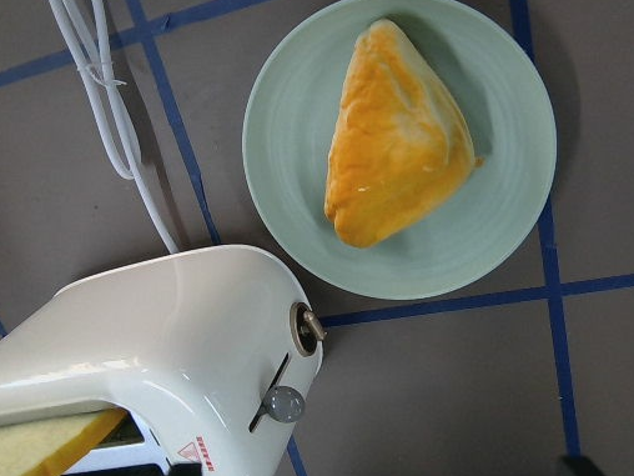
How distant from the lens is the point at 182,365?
0.312 meters

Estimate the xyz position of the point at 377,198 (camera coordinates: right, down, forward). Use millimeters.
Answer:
(38, -25, 361)

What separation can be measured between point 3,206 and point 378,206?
32.2 centimetres

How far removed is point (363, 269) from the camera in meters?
0.418

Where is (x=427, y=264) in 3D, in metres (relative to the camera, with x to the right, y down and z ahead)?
(0.078, 0.019, 0.407)

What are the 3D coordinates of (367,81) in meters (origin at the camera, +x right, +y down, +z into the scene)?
(0.029, -0.090, 0.337)

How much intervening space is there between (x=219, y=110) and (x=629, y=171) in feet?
0.902

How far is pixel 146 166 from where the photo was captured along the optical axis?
44.0cm

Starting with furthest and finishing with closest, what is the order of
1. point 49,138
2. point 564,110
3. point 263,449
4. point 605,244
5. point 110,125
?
point 49,138, point 110,125, point 605,244, point 564,110, point 263,449

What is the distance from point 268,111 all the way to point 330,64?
50 millimetres

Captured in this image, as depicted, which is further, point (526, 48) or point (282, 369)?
point (282, 369)

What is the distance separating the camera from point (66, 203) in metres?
0.470

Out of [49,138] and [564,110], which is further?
[49,138]

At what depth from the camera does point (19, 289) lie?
52.0cm

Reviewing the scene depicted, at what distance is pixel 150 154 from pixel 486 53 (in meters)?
0.247

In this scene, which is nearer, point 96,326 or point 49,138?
point 96,326

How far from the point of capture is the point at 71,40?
15.38 inches

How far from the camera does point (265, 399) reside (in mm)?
336

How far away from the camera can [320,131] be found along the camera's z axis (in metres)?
0.395

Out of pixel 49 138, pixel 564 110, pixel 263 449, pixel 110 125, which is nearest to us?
pixel 263 449

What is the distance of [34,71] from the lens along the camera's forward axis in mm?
430

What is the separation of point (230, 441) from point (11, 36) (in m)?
0.325

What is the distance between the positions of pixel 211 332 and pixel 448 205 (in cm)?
17.8
